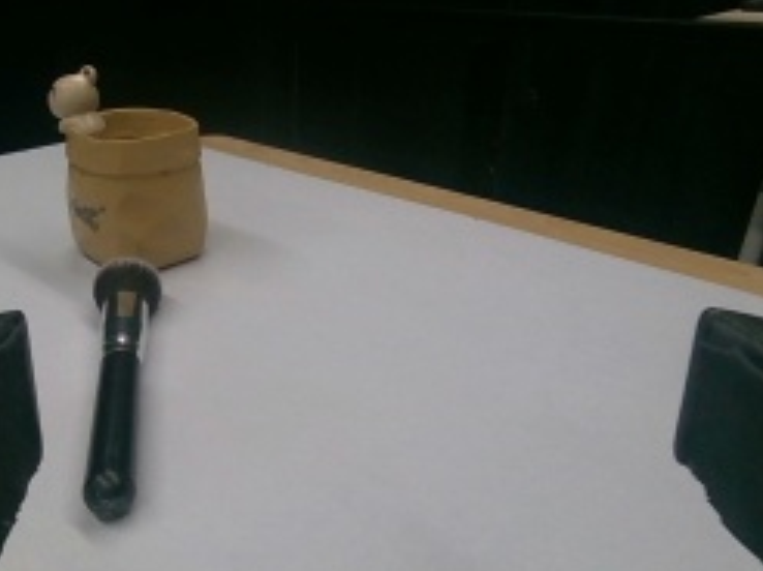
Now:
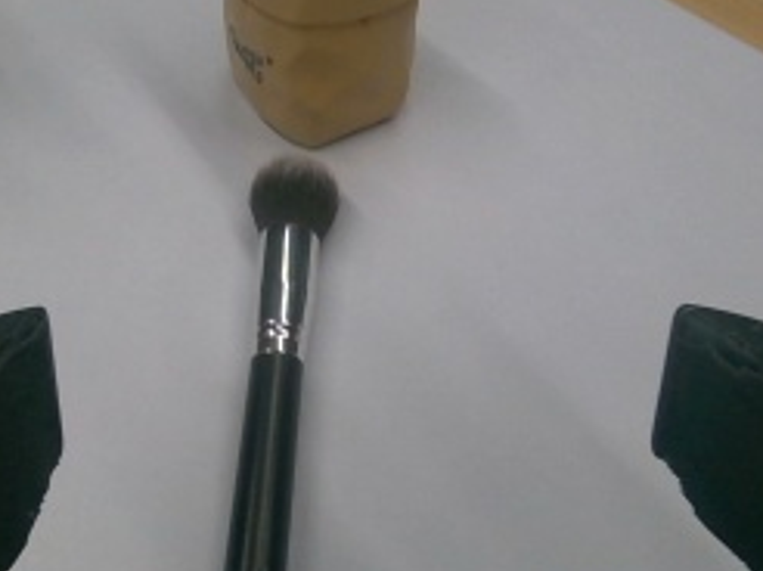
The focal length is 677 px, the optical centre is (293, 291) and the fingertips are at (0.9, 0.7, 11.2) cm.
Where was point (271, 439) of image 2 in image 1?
[117, 392]
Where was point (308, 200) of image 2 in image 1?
[138, 279]
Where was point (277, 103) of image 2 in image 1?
[110, 242]
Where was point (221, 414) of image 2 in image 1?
[77, 410]
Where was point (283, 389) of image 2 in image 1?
[125, 369]
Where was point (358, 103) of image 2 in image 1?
[170, 236]
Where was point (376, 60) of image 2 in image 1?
[178, 203]
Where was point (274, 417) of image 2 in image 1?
[118, 381]
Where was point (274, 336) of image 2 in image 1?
[117, 343]
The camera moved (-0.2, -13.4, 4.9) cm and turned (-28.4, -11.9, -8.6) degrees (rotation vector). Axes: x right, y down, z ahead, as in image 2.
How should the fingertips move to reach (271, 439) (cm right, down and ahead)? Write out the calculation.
Match in image 1: (117, 392)
Lens distortion: small
Corrected for the turn = (117, 392) rotated by (28.4, 11.9, 8.6) degrees = (271, 30)
Shift in y = 30 - 439 = -409 px
Pixels from centre = 30 - 291 = -261 px
Depth = (focal length · move down - pixels from centre · move ahead) / shift = (677 · (-13.4) - (-261) · 4.9) / (-409) = (-9071.8 - (-1278.9)) / (-409) = -7792.9 / (-409) = 19.1 cm
Right of the camera = (x - centre x) · depth / focal length = (271 - 293) · 19.1 / 677 = -0.6 cm
Down from the camera = (y - centre y) · depth / focal length = (439 - 291) · 19.1 / 677 = 4.2 cm
Offset = (right, down, depth) - fingertips = (-0.6, 4.2, 19.1) - (0.9, 0.7, 11.2) = (-1.5, 3.5, 7.9) cm
Would closing now pinch that exact spot? no
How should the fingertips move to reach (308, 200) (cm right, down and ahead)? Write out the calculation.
Match in image 1: (138, 279)
Lens distortion: small
Corrected for the turn = (138, 279) rotated by (28.4, 11.9, 8.6) degrees = (303, -102)
Shift in y = -102 - 200 = -302 px
Pixels from centre = -102 - 291 = -393 px
Depth = (focal length · move down - pixels from centre · move ahead) / shift = (677 · (-13.4) - (-393) · 4.9) / (-302) = (-9071.8 - (-1925.7)) / (-302) = -7146.1 / (-302) = 23.7 cm
Right of the camera = (x - centre x) · depth / focal length = (308 - 293) · 23.7 / 677 = 0.5 cm
Down from the camera = (y - centre y) · depth / focal length = (200 - 291) · 23.7 / 677 = -3.2 cm
Offset = (right, down, depth) - fingertips = (0.5, -3.2, 23.7) - (0.9, 0.7, 11.2) = (-0.4, -3.9, 12.5) cm
Would closing now pinch that exact spot? no
